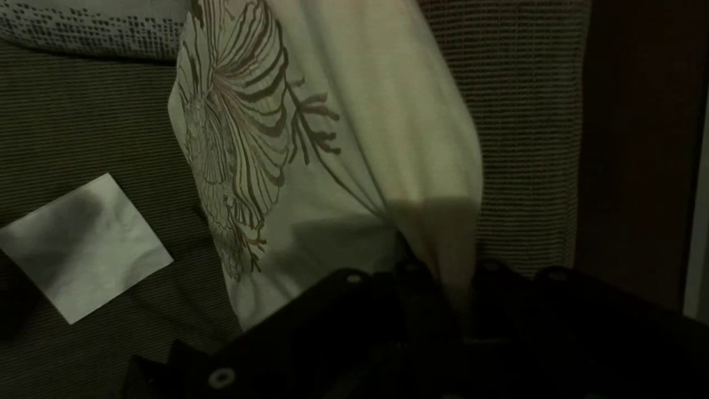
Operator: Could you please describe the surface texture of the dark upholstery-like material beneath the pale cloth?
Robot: It has a ribbed texture of fine parallel lines.
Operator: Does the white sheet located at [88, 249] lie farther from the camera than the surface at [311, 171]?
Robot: yes
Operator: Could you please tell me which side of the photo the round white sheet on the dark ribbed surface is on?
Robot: It's on the left, but it's square.
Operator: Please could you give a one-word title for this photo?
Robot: Fabric
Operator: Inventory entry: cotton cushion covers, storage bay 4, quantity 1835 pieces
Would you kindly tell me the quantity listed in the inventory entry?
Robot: The listed quantity is 1835 pieces.
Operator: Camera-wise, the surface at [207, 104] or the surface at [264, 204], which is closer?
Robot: the surface at [264, 204]
